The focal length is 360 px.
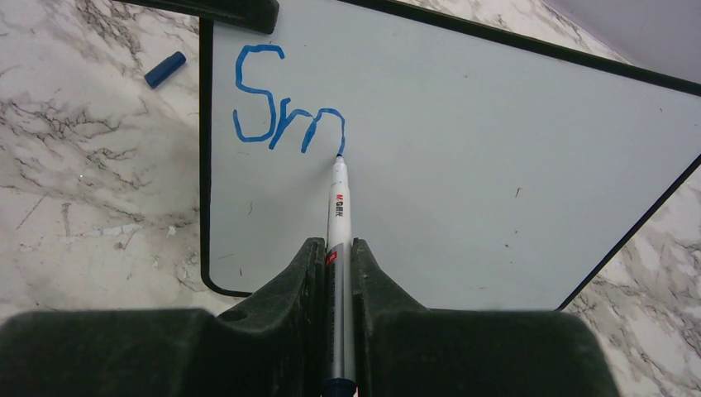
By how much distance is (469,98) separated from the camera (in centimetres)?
18.5

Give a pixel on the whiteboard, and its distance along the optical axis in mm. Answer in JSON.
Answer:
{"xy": [479, 165], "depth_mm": 211}

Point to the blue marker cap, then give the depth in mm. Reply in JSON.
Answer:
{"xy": [165, 69], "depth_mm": 316}

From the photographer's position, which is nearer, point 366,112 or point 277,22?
point 277,22

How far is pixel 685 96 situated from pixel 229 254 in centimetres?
28.5

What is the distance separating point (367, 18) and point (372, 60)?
1.8cm

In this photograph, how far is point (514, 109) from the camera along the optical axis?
0.192 meters

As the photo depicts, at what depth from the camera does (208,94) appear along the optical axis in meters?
0.173

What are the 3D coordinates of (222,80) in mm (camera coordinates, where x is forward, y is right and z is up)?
(169, -62, 57)

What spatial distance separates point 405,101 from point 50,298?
0.275m

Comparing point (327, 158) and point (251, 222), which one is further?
point (251, 222)

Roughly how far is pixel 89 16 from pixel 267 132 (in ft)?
0.869

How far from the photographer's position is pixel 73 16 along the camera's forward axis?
0.313 metres

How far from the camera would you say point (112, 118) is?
0.296 metres

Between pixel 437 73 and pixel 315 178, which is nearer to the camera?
pixel 437 73

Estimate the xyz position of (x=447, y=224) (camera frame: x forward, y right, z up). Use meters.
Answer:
(0.238, 0.063, -0.016)

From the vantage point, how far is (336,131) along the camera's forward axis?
7.48 inches

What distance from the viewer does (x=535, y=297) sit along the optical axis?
0.972 ft

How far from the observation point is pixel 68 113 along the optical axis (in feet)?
0.944

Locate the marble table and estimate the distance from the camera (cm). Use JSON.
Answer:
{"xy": [83, 165], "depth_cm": 27.9}
